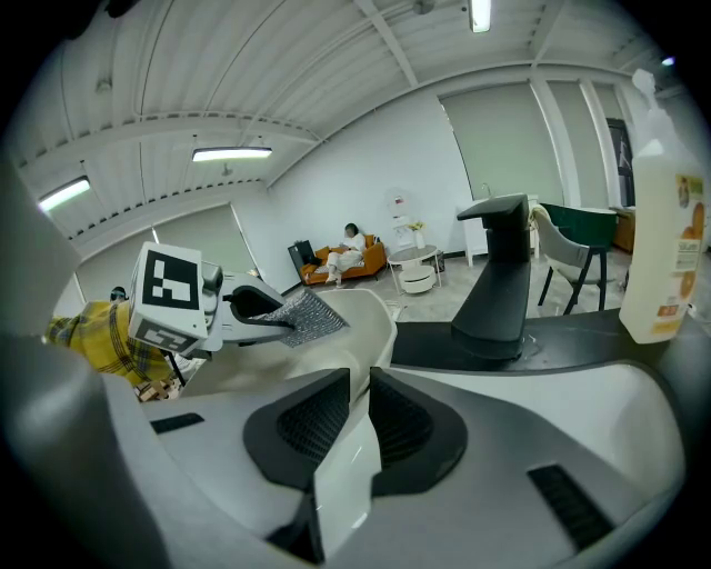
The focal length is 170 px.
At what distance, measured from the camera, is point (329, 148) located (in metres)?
2.53

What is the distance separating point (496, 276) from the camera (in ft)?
0.38

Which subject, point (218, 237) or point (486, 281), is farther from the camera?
point (218, 237)

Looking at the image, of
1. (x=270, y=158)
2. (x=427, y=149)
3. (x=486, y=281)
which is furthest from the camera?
(x=270, y=158)

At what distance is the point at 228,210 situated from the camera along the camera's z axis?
2.91 metres

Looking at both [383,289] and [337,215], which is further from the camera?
[337,215]

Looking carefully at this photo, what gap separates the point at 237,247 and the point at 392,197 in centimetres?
324.7

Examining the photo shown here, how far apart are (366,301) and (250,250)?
393.9 cm

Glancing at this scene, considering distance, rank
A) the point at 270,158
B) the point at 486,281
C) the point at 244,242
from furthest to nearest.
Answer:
1. the point at 244,242
2. the point at 270,158
3. the point at 486,281

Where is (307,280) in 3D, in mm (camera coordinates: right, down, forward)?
(-1048, -95, 3396)

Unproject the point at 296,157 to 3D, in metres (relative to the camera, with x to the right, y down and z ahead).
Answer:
(-1.221, -2.536, 2.745)

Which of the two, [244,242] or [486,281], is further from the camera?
[244,242]

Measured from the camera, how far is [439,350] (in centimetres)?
22.2

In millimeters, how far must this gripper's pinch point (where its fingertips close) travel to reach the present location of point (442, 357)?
169

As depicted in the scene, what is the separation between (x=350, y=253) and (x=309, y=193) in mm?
1671

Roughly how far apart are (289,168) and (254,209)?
120.9cm

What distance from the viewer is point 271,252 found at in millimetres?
3673

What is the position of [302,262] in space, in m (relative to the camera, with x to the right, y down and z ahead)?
(-1.215, -0.495, 3.590)

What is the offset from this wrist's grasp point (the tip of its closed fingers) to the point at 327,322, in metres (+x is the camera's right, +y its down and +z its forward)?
(-0.037, 0.001, 0.127)

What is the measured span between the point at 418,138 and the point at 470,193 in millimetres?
1112

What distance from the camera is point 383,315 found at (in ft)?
0.64

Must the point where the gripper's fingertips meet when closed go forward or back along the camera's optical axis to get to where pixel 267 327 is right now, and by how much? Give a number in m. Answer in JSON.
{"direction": "forward", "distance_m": 0.088}

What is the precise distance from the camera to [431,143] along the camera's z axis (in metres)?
1.87

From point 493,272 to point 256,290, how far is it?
269 mm

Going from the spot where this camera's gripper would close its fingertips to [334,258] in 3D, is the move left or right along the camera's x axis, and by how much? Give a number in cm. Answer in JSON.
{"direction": "left", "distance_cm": 35.4}

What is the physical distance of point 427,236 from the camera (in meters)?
2.53

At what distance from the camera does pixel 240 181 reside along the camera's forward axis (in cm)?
289.1
